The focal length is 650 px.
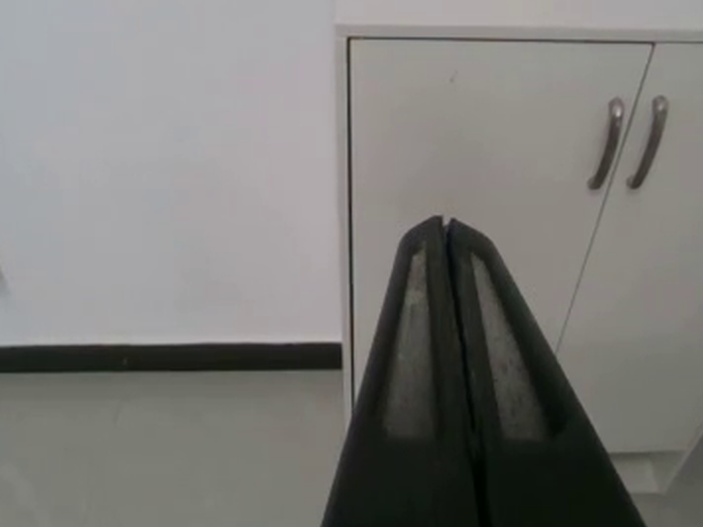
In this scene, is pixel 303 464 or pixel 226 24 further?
pixel 303 464

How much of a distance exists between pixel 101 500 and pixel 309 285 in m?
0.505

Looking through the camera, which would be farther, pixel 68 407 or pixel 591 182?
pixel 68 407

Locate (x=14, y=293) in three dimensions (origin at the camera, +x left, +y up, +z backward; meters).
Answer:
(0.581, -0.052, -1.157)

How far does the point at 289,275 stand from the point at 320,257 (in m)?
0.070

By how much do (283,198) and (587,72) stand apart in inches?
22.24

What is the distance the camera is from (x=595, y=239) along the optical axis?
26.96 inches

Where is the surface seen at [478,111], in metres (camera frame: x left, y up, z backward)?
(-0.113, 0.135, -0.570)

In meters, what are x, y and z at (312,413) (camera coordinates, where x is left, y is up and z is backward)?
(0.071, -0.283, -1.226)

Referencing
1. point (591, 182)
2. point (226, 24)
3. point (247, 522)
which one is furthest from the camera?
point (247, 522)

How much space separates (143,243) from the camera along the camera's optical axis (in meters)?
1.080

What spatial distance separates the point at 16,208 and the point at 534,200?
79.6 cm

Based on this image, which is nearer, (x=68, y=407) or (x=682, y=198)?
(x=682, y=198)

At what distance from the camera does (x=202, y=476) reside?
1144 millimetres

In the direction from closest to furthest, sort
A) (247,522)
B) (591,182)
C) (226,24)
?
1. (591,182)
2. (226,24)
3. (247,522)

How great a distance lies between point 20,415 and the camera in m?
1.231

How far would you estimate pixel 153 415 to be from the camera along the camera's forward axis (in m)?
1.226

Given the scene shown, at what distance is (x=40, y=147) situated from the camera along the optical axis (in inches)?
37.49

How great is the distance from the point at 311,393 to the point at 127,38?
70.7cm

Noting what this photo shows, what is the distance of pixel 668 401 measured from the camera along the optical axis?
0.905 metres

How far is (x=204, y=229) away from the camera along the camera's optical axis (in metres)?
1.061

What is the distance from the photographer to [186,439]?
1191 millimetres

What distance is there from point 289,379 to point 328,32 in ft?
2.262
